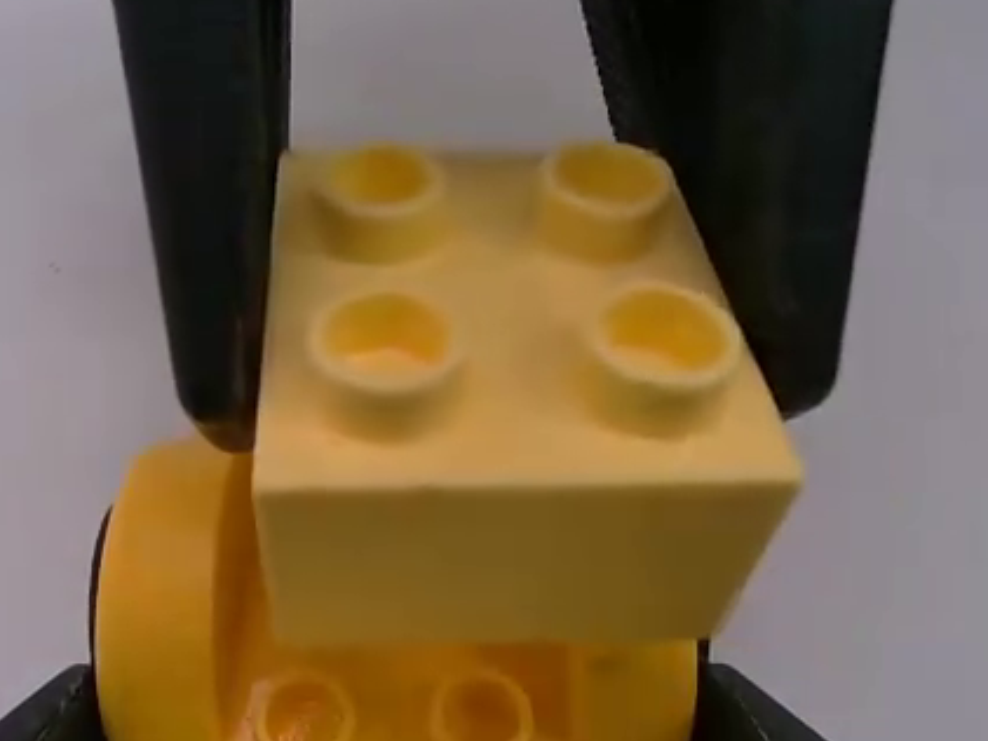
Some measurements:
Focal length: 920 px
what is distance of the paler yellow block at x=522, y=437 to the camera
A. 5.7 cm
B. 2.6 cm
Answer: A. 5.7 cm
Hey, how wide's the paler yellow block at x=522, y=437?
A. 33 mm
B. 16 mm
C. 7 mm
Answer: A. 33 mm
